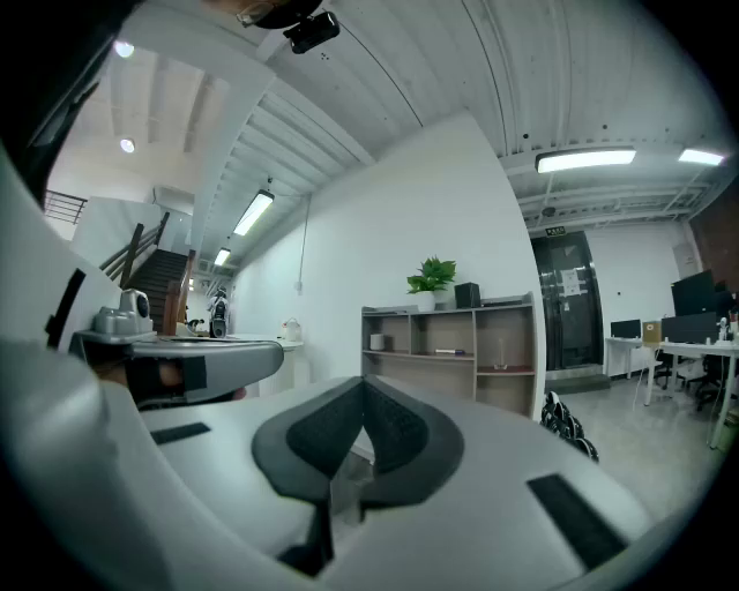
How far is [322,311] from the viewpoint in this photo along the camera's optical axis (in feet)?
4.948

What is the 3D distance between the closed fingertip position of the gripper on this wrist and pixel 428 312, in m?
0.761

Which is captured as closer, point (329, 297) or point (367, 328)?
point (367, 328)

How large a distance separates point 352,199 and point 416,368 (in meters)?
1.488

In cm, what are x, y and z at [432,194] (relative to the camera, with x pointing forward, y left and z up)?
(102.0, -42.1, 64.1)

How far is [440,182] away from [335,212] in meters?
1.037

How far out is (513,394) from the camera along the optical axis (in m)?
0.599

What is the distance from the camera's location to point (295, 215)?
2238 mm

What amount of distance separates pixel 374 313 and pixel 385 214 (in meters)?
0.759

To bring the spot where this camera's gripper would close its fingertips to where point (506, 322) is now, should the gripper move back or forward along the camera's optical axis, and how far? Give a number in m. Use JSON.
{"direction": "forward", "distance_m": 0.581}

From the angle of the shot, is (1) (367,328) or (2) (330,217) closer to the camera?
(1) (367,328)

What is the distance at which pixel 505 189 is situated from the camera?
0.741 metres

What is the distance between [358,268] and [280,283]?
1.377m

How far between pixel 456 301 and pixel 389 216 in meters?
0.790

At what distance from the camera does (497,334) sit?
705mm

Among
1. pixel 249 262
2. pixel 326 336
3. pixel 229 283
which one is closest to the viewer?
pixel 326 336

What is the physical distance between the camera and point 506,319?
27.13 inches

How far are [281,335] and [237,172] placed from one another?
2.014m

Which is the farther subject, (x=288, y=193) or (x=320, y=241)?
(x=288, y=193)

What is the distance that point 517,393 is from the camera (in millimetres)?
587

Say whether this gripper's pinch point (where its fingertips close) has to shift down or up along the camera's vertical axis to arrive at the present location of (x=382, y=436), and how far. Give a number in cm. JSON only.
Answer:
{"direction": "down", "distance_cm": 3.1}

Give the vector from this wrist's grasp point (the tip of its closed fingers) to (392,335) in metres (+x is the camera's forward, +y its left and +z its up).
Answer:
(0.950, -0.153, -0.218)

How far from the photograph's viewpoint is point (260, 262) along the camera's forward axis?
111.75 inches

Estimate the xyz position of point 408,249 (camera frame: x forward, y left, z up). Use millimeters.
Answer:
(1075, -253, 267)

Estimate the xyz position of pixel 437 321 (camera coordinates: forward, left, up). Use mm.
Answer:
(900, -372, -162)

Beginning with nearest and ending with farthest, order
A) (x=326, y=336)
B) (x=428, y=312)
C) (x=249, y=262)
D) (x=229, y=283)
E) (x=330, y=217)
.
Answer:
(x=428, y=312), (x=326, y=336), (x=330, y=217), (x=249, y=262), (x=229, y=283)

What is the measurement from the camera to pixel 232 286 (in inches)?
169.76
